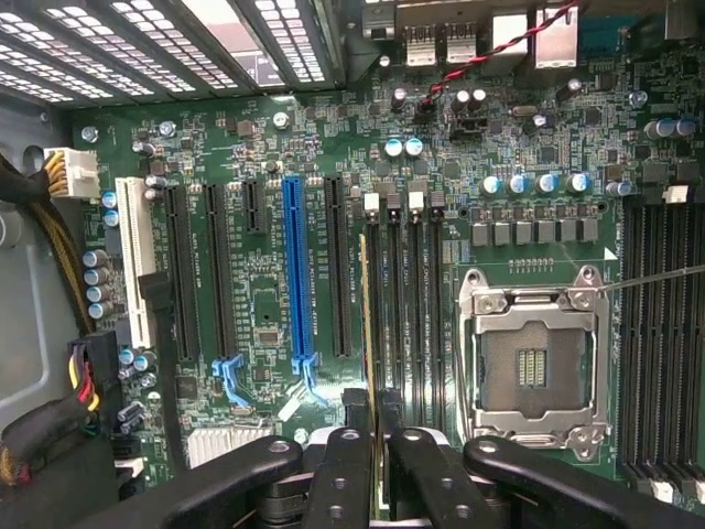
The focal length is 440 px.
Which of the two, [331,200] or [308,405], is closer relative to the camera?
[331,200]

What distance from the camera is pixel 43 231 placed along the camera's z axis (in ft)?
0.689

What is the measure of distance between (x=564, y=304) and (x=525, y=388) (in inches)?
1.84

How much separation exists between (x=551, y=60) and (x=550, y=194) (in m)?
0.062

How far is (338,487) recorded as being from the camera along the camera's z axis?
8.2 cm

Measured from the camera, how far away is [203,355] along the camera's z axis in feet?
0.767

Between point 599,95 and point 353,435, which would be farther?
point 599,95

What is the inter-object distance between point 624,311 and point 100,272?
0.269 m

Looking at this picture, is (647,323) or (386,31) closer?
(386,31)

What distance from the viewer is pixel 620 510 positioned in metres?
0.075

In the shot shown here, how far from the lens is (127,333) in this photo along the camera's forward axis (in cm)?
23.1

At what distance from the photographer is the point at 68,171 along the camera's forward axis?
203 mm

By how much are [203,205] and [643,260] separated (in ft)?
0.731

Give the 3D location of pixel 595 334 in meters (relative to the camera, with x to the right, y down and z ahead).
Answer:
(0.122, 0.032, 0.215)

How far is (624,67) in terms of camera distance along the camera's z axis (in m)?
0.203

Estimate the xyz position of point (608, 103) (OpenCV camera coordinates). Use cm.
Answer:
(12.3, -8.0, 20.5)

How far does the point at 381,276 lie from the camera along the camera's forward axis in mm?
220

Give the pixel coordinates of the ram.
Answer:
(368, 314)
